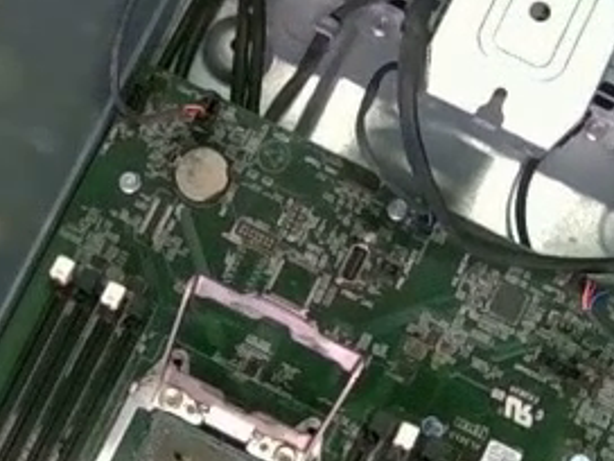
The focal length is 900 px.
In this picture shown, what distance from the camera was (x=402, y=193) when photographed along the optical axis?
1.094ft

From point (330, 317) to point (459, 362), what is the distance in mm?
50

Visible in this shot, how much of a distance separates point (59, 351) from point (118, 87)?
0.326 ft

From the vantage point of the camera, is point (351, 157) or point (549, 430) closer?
point (549, 430)

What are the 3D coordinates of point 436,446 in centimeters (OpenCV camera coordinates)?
(4.5, 7.5, 30.9)

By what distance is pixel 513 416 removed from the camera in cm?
32.9

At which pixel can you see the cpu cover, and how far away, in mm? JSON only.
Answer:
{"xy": [244, 335], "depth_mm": 329}

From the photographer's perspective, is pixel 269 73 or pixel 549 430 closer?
pixel 549 430

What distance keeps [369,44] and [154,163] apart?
0.10 m

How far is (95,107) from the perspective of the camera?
1.050 ft

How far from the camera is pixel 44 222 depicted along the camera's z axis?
12.75 inches

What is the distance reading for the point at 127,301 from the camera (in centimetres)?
32.1

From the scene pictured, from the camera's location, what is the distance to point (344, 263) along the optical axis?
0.33 meters

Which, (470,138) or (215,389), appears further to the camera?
(470,138)

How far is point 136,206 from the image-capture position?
33.5cm

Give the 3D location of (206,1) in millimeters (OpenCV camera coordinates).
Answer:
(-40, -91, 360)

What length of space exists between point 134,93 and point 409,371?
0.14 meters

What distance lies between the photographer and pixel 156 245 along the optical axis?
33.3 cm
